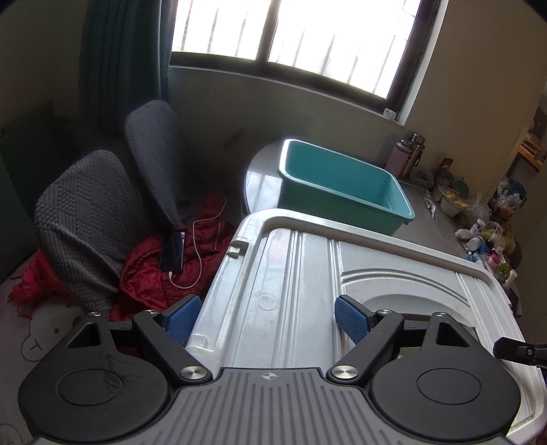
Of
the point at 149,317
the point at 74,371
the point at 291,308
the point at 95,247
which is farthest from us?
the point at 95,247

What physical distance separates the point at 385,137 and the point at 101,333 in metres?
1.339

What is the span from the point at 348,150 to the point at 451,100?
64.3 cm

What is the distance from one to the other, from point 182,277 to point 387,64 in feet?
4.525

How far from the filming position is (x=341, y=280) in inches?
7.24

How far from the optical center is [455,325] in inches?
3.03

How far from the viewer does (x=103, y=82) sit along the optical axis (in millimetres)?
787

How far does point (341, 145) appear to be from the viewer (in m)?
1.185

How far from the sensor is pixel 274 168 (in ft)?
2.927

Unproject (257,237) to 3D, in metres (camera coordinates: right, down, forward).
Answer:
(-0.010, -0.001, 0.190)

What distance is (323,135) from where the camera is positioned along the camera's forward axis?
1.163 metres

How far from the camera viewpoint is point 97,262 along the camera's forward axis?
0.571 meters

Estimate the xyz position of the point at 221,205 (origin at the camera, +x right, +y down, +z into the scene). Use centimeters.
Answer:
(-21.8, -14.2, 110.3)

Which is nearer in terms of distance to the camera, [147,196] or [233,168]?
[147,196]

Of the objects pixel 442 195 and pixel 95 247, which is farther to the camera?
pixel 442 195

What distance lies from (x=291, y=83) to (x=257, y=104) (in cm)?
22.6

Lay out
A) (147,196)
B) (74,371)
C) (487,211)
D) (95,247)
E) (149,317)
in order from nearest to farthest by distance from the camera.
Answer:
1. (74,371)
2. (149,317)
3. (95,247)
4. (147,196)
5. (487,211)

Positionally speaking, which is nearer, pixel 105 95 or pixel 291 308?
pixel 291 308

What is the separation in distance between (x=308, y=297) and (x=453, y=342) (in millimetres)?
100

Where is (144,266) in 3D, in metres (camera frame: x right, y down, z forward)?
(-0.389, 0.089, 0.719)

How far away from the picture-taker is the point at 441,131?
40.72 inches

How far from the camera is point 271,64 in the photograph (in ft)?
3.492

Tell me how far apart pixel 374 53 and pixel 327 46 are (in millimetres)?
251
